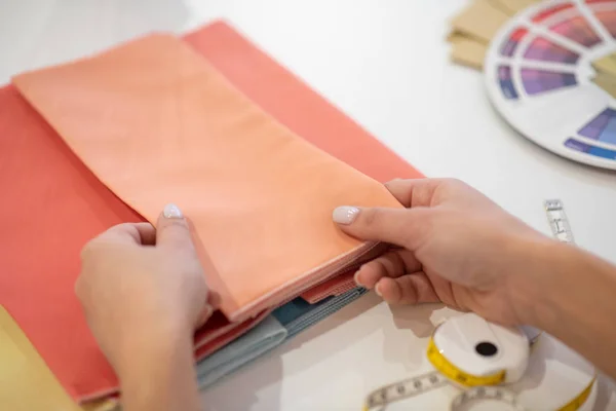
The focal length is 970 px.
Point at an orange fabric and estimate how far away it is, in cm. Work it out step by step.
Location: (207, 167)
Edge pixels: (60, 66), (346, 266)
Size in pixels = √((346 − 60)² + (266 − 66)²) = 349 px
Real size ≈ 22.0 cm
Distance from the camera = focal length × real size / size in pixels = 970 × 22.0 / 349 = 61.1 cm
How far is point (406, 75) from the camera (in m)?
0.74
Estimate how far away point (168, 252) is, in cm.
53.1
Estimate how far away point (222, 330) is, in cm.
52.7
